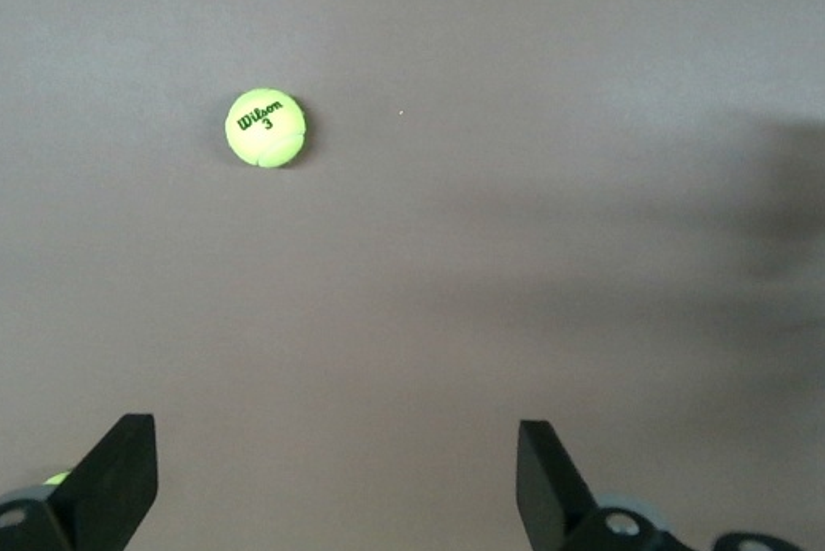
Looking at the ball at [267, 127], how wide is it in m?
0.068 m
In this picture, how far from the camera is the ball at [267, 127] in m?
0.518 m
